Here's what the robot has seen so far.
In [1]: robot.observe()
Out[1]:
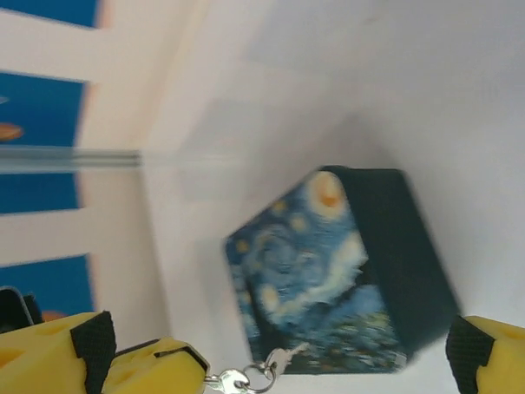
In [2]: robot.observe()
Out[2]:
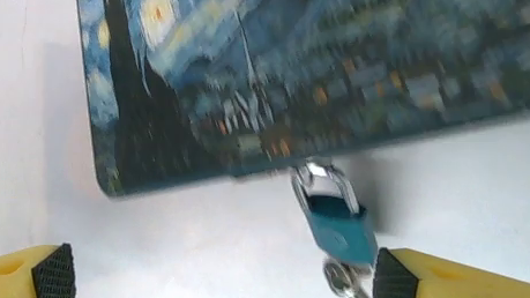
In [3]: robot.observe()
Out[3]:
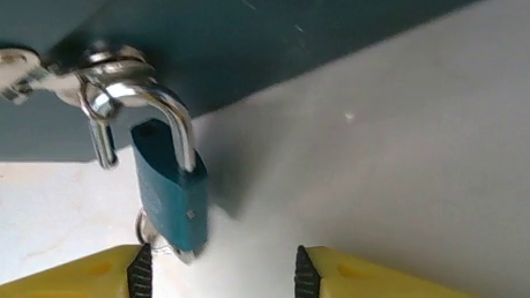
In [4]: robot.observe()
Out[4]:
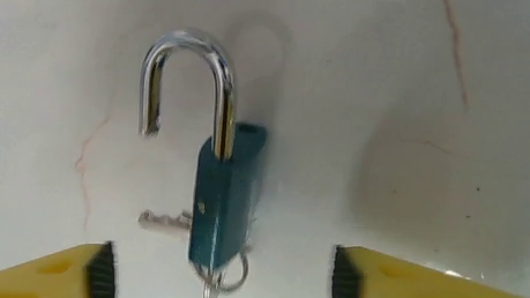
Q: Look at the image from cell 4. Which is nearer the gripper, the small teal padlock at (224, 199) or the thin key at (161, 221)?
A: small teal padlock
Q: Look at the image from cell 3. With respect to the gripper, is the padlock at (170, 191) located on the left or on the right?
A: left
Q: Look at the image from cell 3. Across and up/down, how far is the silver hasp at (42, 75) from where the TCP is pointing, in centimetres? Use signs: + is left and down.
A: +3.1, -4.3
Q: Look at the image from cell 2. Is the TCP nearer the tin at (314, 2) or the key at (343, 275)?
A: tin
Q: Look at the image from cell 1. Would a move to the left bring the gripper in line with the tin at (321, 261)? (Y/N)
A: N
